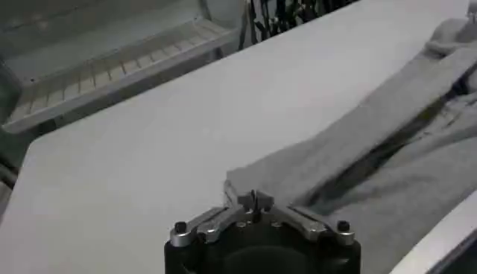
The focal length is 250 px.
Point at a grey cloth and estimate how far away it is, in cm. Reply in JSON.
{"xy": [383, 172], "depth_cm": 28.9}
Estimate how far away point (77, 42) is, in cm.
109.0
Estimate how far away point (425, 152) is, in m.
0.298
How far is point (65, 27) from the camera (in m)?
1.046
